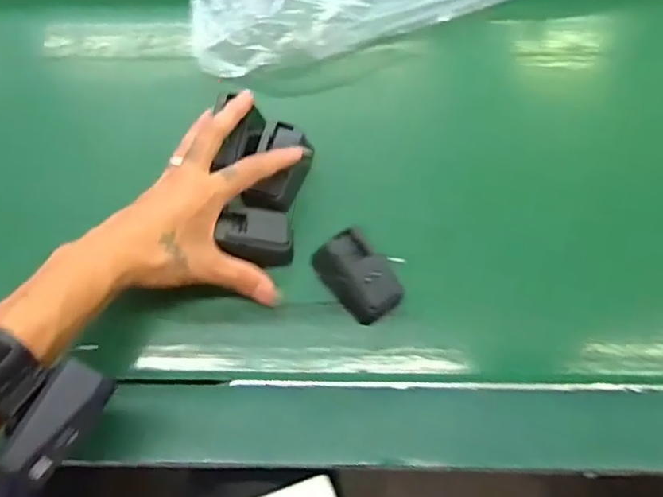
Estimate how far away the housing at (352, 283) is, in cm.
44.2
